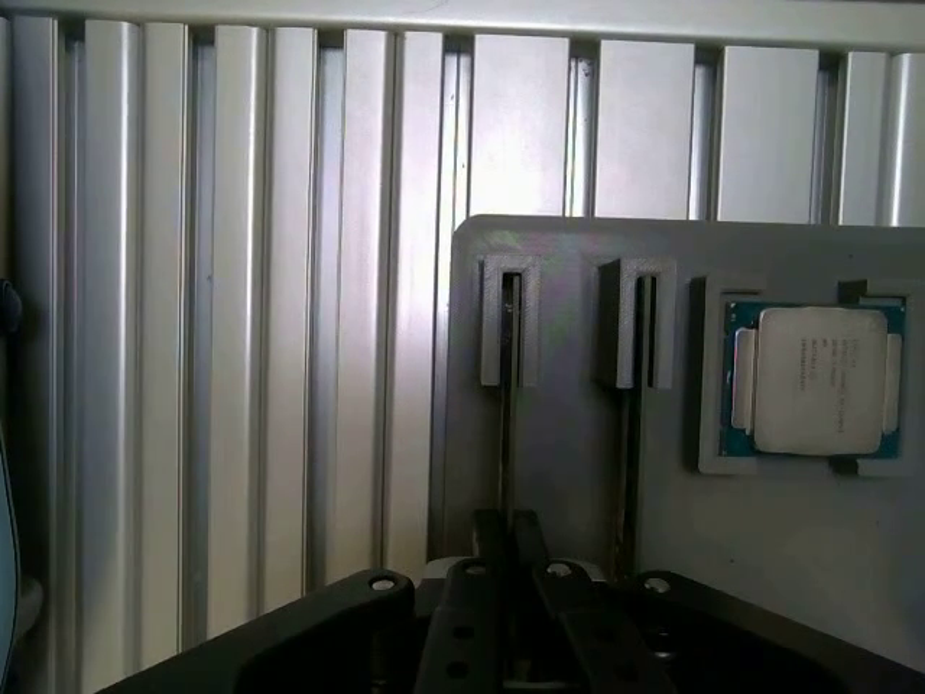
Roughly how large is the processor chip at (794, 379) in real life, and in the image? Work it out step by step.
True size ≈ 5.0 cm
Opposite edges: (728, 378), (897, 383)
Size in the image = √((897 - 728)² + (383 - 378)²) = 169 px
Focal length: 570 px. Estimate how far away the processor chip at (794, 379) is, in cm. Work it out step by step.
Distance from the camera = focal length × true size / size in the image = 570 × 5.0 / 169 = 16.9 cm
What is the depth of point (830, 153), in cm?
18.3
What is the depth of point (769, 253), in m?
0.173
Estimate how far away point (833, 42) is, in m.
0.179
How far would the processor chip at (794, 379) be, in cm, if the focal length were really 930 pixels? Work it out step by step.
Distance from the camera = focal length × true size / size in the image = 930 × 5.0 / 169 = 27.5 cm
